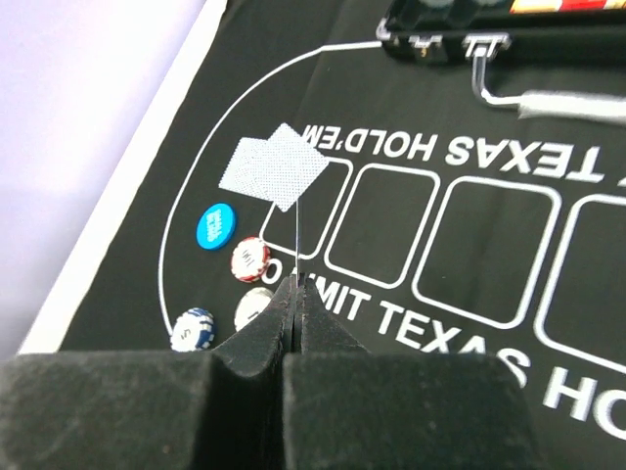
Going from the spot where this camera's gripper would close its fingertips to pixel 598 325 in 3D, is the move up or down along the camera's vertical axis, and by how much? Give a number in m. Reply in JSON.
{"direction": "down", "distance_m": 0.028}

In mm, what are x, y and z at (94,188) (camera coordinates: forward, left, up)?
(593, 344, 75)

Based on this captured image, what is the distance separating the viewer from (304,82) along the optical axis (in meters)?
0.404

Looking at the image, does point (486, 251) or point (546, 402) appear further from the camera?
point (486, 251)

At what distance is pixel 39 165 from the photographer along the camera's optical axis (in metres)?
0.535

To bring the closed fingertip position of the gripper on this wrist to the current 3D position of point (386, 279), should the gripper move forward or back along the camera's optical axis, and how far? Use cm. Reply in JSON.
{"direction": "forward", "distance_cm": 12.9}

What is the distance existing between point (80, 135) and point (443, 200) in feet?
1.771

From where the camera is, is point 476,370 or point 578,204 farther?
point 578,204

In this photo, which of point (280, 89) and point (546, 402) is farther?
point (280, 89)

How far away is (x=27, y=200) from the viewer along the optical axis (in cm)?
53.5

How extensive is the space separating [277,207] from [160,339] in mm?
179

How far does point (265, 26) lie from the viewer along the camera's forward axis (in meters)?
0.483

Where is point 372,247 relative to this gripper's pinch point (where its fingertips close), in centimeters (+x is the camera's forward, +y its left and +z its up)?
(14.5, -4.9, 1.2)

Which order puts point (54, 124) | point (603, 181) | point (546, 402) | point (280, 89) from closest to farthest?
1. point (546, 402)
2. point (603, 181)
3. point (280, 89)
4. point (54, 124)

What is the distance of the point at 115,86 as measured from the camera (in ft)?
1.910

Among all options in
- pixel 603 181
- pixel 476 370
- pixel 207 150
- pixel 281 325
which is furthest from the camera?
pixel 207 150

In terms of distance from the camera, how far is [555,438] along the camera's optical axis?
19.6 cm

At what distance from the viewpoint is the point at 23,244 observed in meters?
0.545

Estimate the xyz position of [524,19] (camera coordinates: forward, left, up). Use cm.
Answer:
(24.7, -13.6, 14.2)

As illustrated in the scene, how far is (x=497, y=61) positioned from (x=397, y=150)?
9.5 centimetres

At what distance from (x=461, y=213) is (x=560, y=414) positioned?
0.429 feet

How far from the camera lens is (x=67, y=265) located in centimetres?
54.4

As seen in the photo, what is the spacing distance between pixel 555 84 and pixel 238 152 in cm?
29.7

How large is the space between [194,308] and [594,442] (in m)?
0.303

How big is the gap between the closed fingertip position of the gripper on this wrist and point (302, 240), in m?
0.184

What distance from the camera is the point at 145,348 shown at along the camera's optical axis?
39.3 centimetres

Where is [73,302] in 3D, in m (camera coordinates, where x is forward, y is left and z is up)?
(0.500, 0.318, -0.085)
